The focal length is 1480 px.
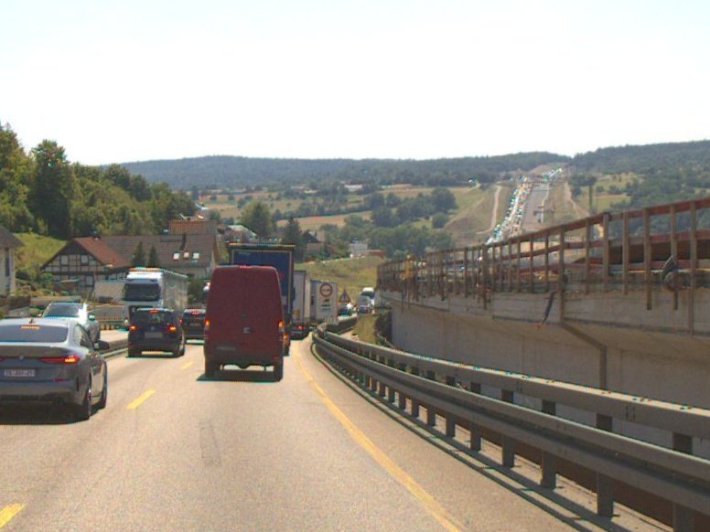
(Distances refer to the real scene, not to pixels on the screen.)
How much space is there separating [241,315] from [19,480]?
21.8m

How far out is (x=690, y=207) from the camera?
27.9 metres

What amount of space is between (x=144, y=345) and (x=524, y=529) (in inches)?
1549

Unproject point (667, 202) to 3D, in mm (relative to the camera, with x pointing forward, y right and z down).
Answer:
(28808, 5909, -1146)

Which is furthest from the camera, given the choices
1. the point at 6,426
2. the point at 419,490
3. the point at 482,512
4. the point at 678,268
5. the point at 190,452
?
the point at 678,268

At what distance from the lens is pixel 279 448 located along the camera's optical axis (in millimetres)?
17454

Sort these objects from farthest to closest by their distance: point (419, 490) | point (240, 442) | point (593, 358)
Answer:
point (593, 358)
point (240, 442)
point (419, 490)

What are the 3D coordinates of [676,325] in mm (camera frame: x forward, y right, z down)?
(29087, 6162, 1110)

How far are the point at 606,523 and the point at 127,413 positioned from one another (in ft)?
41.2

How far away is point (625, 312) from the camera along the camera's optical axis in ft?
107

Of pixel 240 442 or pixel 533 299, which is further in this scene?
pixel 533 299

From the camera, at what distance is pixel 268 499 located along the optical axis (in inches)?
492

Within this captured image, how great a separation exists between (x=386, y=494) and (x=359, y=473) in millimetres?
1774

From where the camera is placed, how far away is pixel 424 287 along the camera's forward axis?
66620 mm

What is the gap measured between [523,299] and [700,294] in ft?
50.9

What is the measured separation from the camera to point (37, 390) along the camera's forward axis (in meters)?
20.0

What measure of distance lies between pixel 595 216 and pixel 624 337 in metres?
2.74

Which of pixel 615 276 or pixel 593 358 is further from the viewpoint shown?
pixel 593 358

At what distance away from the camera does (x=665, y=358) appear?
1318 inches

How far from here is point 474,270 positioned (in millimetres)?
50973

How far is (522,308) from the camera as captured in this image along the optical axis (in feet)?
142

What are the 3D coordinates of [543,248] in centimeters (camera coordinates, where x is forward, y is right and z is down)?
(4026, 500, -44)

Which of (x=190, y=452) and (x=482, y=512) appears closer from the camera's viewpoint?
(x=482, y=512)
